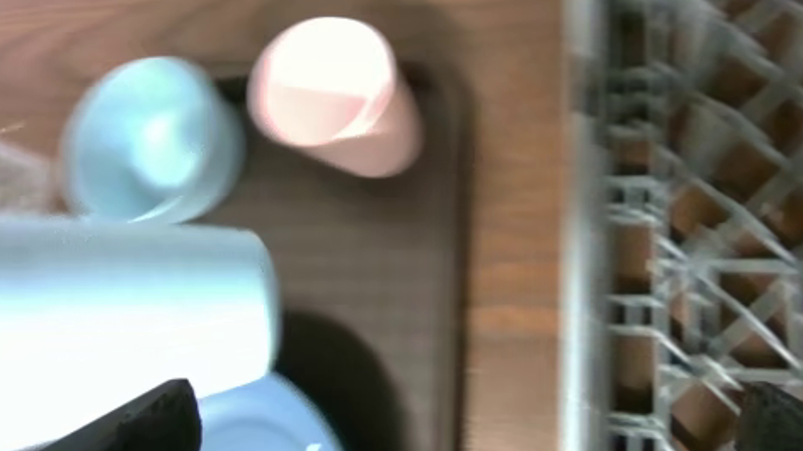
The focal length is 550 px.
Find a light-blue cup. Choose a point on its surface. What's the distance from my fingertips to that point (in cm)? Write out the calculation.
Where the fingertips would meet: at (474, 429), depth ≈ 9.5 cm
Light-blue cup: at (153, 147), depth ≈ 41.9 cm
Forward = object depth - fingertip depth = 41.9 - 9.5 = 32.4 cm
Right of the fingertips ≈ -24.5 cm
Down from the fingertips ≈ -9.5 cm
Total distance = sqrt(forward^2 + right^2 + down^2) = sqrt(32.4^2 + (-24.5)^2 + (-9.5)^2) = 41.7 cm
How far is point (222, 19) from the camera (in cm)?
43.8
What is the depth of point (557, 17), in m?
0.364
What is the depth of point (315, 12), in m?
0.416
